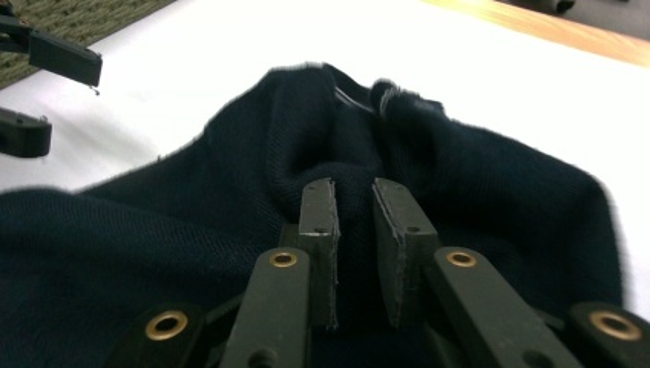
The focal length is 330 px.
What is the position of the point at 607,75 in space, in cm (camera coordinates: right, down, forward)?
(26.2, -9.9, 30.6)

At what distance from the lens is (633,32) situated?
4.578 feet

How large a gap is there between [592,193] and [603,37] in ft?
1.197

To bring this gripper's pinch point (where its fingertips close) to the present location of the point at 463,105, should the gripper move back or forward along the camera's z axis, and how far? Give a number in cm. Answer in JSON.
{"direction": "forward", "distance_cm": 17.6}

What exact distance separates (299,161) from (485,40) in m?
0.292

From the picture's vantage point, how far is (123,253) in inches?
5.31

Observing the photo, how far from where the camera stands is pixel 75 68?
0.236 meters

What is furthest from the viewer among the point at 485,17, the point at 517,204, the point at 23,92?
the point at 485,17

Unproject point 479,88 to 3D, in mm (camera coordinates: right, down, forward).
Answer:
(140, -87, 301)

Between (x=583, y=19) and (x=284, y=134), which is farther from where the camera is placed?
(x=583, y=19)

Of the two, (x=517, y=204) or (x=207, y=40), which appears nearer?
(x=517, y=204)

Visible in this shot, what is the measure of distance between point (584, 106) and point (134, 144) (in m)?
0.380

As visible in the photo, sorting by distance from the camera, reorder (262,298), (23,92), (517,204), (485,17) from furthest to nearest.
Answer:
(485,17) → (23,92) → (517,204) → (262,298)

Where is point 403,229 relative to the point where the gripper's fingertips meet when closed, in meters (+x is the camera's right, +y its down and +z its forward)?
(0.011, 0.005, -0.031)

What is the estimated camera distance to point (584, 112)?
27.9cm

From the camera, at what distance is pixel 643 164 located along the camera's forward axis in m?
0.246

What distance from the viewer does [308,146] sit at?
0.534 feet

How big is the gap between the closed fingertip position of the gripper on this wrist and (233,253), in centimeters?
5.0

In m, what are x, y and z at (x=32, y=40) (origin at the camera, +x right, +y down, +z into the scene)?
(-0.199, -0.097, 0.226)

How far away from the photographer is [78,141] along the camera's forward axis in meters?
0.275

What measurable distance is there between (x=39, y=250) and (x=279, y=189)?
0.357ft

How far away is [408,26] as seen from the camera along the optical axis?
0.362 m

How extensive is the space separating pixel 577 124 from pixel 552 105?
2.6cm

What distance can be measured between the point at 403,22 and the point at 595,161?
0.232m

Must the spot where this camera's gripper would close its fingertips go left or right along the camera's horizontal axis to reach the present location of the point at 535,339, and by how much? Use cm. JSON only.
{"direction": "right", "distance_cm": 2.3}

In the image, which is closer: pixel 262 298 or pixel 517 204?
pixel 262 298

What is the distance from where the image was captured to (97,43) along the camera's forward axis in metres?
0.360
